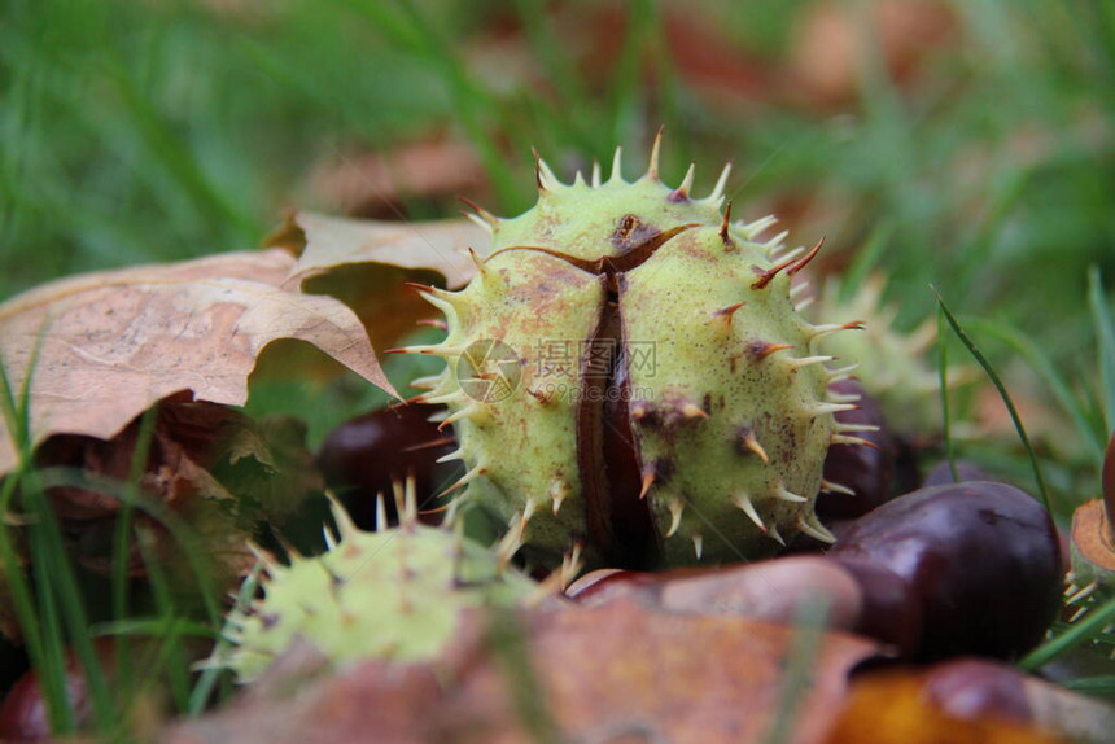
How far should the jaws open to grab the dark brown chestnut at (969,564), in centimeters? 2.4 centimeters
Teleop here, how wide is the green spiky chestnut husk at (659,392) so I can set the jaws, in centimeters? 5.9 centimeters
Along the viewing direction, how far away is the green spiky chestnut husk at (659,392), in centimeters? 19.3 centimeters
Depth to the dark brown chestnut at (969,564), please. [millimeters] 185 millimeters
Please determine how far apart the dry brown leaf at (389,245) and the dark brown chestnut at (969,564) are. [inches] 4.0 inches
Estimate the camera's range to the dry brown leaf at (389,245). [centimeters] 24.2 centimeters
